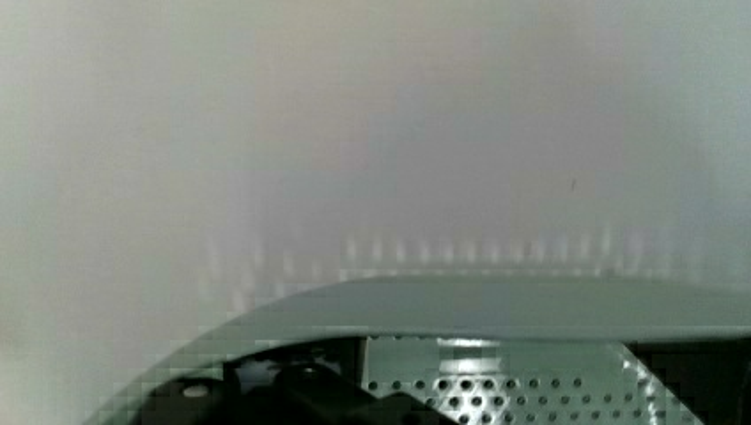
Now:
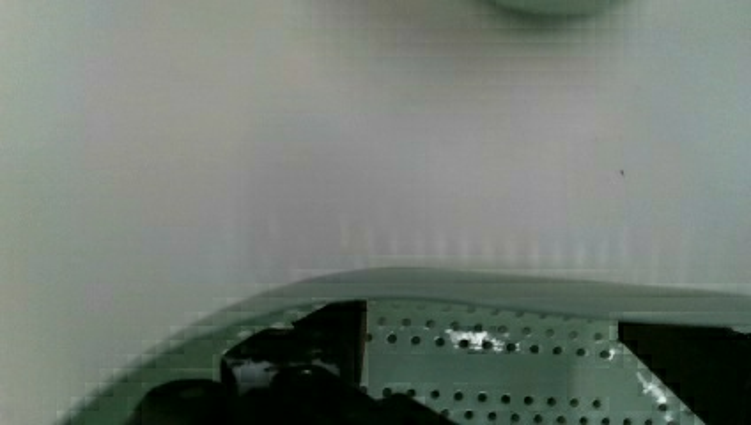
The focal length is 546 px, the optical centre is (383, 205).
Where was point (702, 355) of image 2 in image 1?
on the gripper
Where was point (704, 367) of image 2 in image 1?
on the gripper
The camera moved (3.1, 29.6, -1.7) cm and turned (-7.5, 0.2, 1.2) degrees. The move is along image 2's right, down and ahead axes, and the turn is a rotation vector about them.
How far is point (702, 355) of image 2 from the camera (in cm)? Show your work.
Match in image 1: it moves with the camera, so can't triangulate
Estimated depth: about 13.7 cm
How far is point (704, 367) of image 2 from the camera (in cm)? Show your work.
Match in image 1: it moves with the camera, so can't triangulate
Estimated depth: about 13.6 cm
